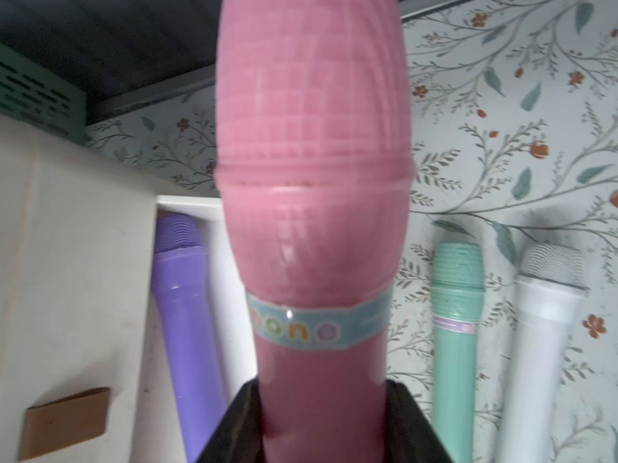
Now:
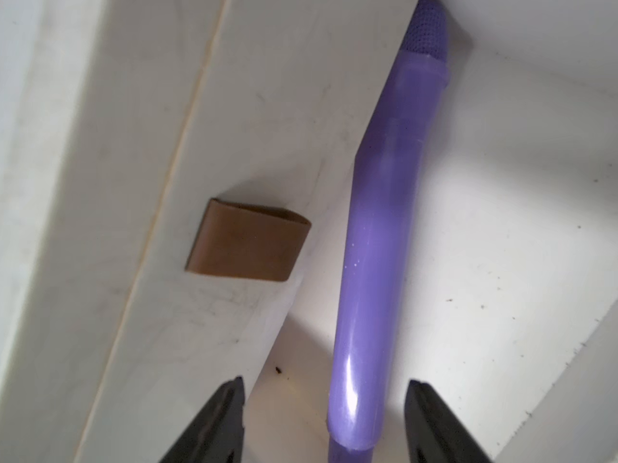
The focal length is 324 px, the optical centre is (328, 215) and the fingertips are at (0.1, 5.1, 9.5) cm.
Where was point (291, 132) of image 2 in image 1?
[79, 344]
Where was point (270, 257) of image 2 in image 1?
[83, 424]
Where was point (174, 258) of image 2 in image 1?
[6, 457]
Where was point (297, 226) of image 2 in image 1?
[98, 395]
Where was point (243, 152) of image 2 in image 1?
[45, 372]
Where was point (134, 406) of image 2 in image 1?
out of view
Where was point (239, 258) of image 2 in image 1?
[58, 435]
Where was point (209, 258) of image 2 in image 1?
[34, 445]
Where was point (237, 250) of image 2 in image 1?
[55, 431]
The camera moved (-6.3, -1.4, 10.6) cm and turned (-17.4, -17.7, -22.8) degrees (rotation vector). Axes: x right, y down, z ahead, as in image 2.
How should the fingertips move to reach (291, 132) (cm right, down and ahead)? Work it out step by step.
In image 1: (79, 344)
Lens distortion: small
Without the rotation = (79, 344) rotated by (17.4, 17.7, 22.8) degrees = (208, 162)
Parallax in x = 208 − 291 = -83 px
Pixels from centre = 208 − 328 = -120 px
Depth = (focal length × move right − pixels from centre × move ahead) ÷ parallax = (324 × (-6.3) − (-120) × 10.6) ÷ (-83) = (-2041.2 − (-1272)) ÷ (-83) = -769.2 ÷ (-83) = 9.3 cm
Right of the camera ≈ -1.1 cm
Down from the camera ≈ -2.2 cm
Offset = (right, down, depth) − fingertips = (-1.1, -2.2, 9.3) − (0.1, 5.1, 9.5) = (-1.2, -7.3, -0.2) cm
Between the fingers? no
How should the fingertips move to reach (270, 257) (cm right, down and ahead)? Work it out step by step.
In image 1: (83, 424)
Lens distortion: small
Without the rotation = (83, 424) rotated by (17.4, 17.7, 22.8) degrees = (198, 220)
Parallax in x = 198 − 270 = -72 px
Pixels from centre = 198 − 328 = -130 px
Depth = (focal length × move right − pixels from centre × move ahead) ÷ parallax = (324 × (-6.3) − (-130) × 10.6) ÷ (-72) = (-2041.2 − (-1378)) ÷ (-72) = -663.2 ÷ (-72) = 9.2 cm
Right of the camera = (x − centre x) × depth ÷ focal length = (270 − 328) × 9.2 ÷ 324 = -1.6 cm
Down from the camera = (y − centre y) × depth ÷ focal length = (257 − 215) × 9.2 ÷ 324 = 1.2 cm
Offset = (right, down, depth) − fingertips = (-1.6, 1.2, 9.2) − (0.1, 5.1, 9.5) = (-1.7, -3.9, -0.3) cm
Between the fingers? no
